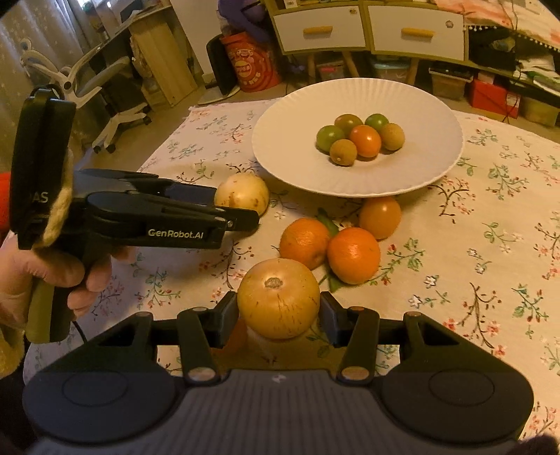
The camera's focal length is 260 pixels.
Of the pale round fruit at (279, 291) and the floral cloth at (471, 256), the one nearer the lens is the pale round fruit.
Measured across, the pale round fruit at (279, 291) comes to 44 mm.
From the viewpoint of this photo, the white ribbed plate is 262 mm away.
